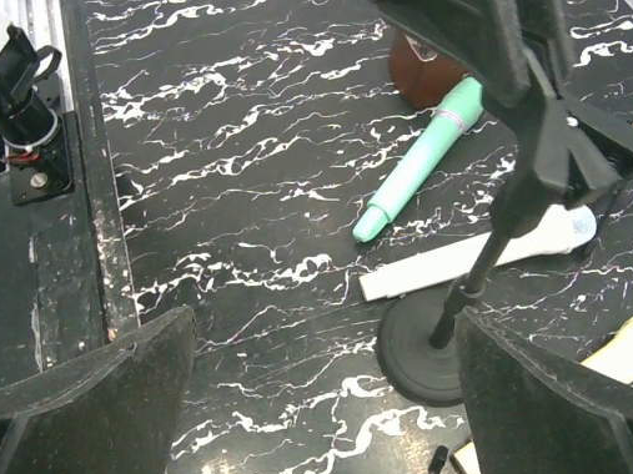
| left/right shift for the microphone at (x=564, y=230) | 223 mm to the right |
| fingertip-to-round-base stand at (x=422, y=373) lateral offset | 86 mm to the right |
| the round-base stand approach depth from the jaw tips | 121 mm |
